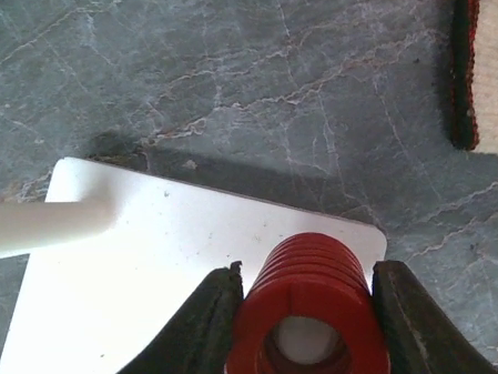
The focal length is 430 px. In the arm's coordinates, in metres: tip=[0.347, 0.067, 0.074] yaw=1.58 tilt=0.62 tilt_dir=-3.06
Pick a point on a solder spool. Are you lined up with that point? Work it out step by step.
Solder spool: at (311, 287)
Going straight down, the gripper lands at: (298, 287)
Error right in the picture: about 0.003 m
Error up in the picture: about 0.004 m
Picture right, in the arm's axes = (cos(yaw), sin(yaw)) = (cos(1.58), sin(1.58)) = (-0.009, 1.000)
Picture up, in the arm's axes = (-sin(yaw), cos(yaw)) = (-1.000, -0.009)
Move = error right * picture right + error up * picture up = 0.003 * (-0.009, 1.000) + 0.004 * (-1.000, -0.009) = (-0.004, 0.003) m
Goal = tip + move = (0.347, 0.067) + (-0.004, 0.003) = (0.343, 0.070) m
Distance to move = sqrt((-0.004)^2 + 0.003^2) = 0.005 m
Lined up (within 0.02 m)? 0.005 < 0.02, so yes
